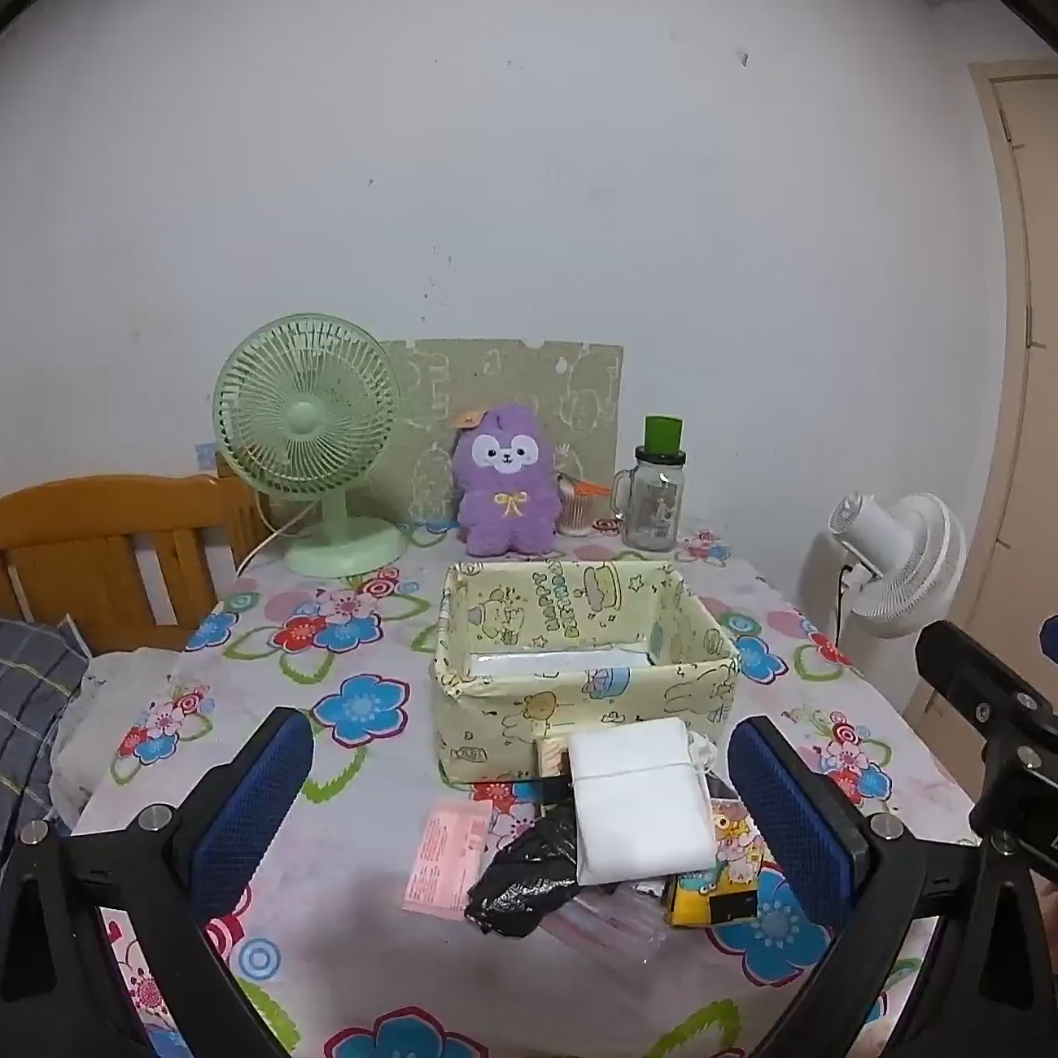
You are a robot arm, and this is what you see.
[request] If the pink packet at <447, 865> and the green desk fan were slid sideways until both sat on one line of sight from the camera, which would block the view of the other, the green desk fan or the pink packet at <447, 865>?
1: the green desk fan
2: the pink packet
[reply] 2: the pink packet
[request] If the image were flipped left-to-right, on which side of the green desk fan would the purple plush be, left or right?
1: right
2: left
[reply] 2: left
[request] In a NumPy image array indexed as img[row, col] with row 0 at the top, is the row index of the pink packet at <447, 865> smaller than that of the green desk fan?
1: no
2: yes
[reply] 1: no
[request] If the box drawn around the purple plush is expanded until it covers the green desk fan too, which vertical edge of the box stays where it was, the right or left one?
1: right
2: left
[reply] 1: right
